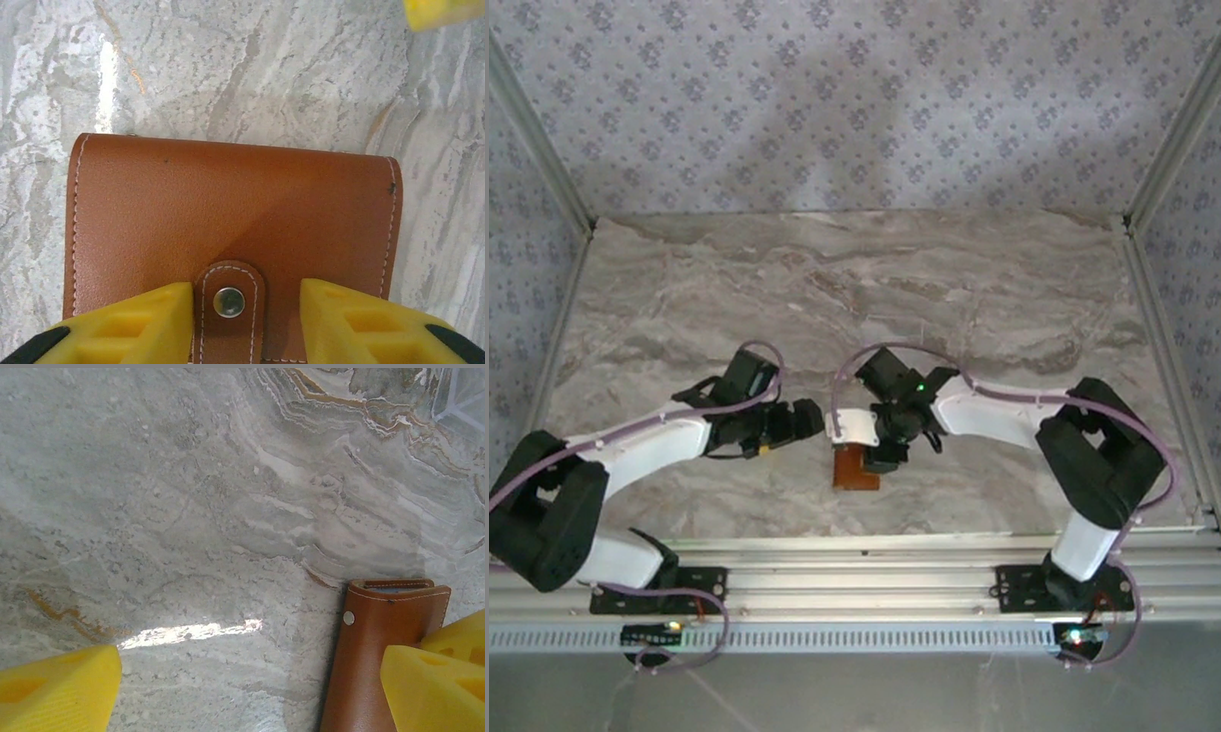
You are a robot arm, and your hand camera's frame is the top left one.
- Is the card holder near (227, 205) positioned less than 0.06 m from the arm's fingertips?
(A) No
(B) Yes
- (B) Yes
